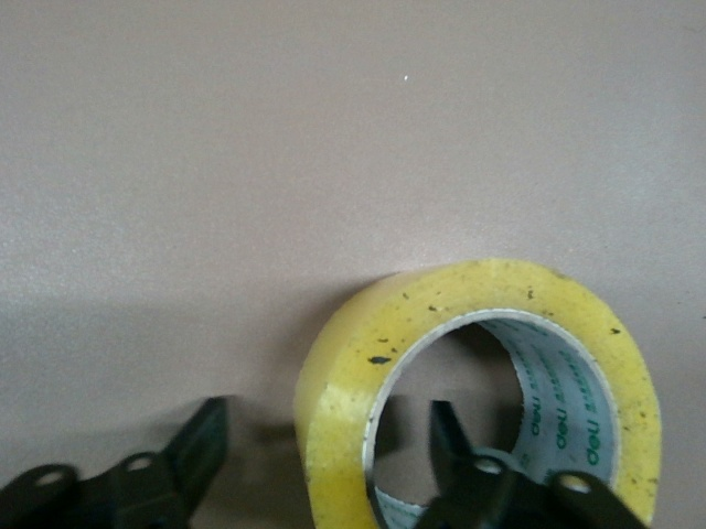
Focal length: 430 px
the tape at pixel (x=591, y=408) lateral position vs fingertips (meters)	right: 0.09
